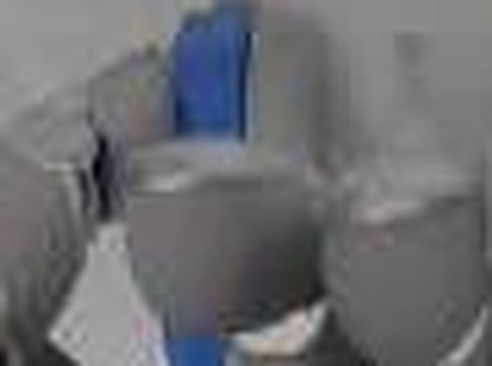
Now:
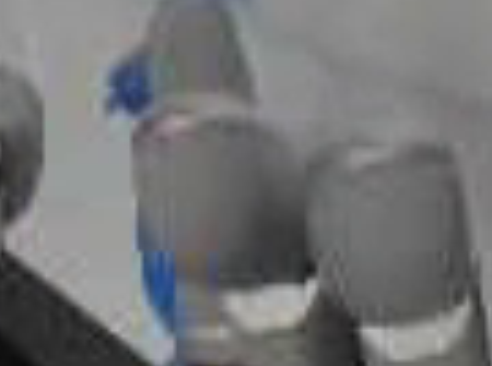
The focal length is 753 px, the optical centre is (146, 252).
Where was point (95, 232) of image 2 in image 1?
[122, 330]
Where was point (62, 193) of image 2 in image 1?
[87, 291]
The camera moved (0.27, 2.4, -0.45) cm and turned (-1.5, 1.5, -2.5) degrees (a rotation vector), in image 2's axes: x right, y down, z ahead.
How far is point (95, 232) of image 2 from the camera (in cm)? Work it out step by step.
Same point in image 1: (122, 330)
Lens distortion: too large to triangulate
Estimated depth ≈ 31.7 cm
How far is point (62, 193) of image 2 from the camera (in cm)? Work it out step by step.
Same point in image 1: (87, 291)
Lens distortion: too large to triangulate
Estimated depth ≈ 32.2 cm
